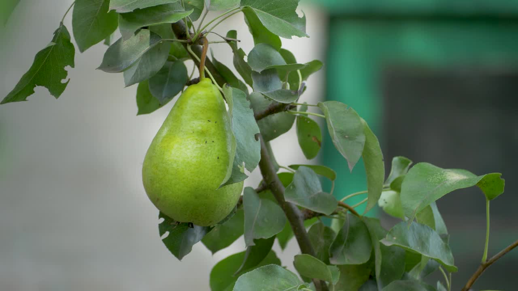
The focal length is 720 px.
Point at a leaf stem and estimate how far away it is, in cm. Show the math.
Pixel: (487, 232)
Edge pixels: (485, 262), (487, 197)
Span in pixels = √((487 - 485)² + (262 - 197)²) = 65 px
Real span ≈ 4.6 cm
Depth = focal length × real span / span in pixels = 720 × 4.6 / 65 = 51.0 cm
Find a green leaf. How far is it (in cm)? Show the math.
Pixel: (443, 184)
Edge pixels: (401, 190), (503, 179)
Span in pixels = √((503 - 401)² + (190 - 179)²) = 103 px
Real span ≈ 6.8 cm
Depth = focal length × real span / span in pixels = 720 × 6.8 / 103 = 47.5 cm
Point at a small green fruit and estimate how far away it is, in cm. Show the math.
Pixel: (192, 159)
Edge pixels: (187, 221), (202, 79)
Span in pixels = √((202 - 187)² + (221 - 79)²) = 143 px
Real span ≈ 8.9 cm
Depth = focal length × real span / span in pixels = 720 × 8.9 / 143 = 44.8 cm
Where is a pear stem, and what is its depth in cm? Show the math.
Pixel: (203, 58)
Edge pixels: (200, 79), (205, 37)
Span in pixels = √((205 - 200)² + (79 - 37)²) = 42 px
Real span ≈ 2.8 cm
Depth = focal length × real span / span in pixels = 720 × 2.8 / 42 = 48.0 cm
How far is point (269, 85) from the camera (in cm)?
48.3
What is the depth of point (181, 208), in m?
0.444
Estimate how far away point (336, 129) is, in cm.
48.8
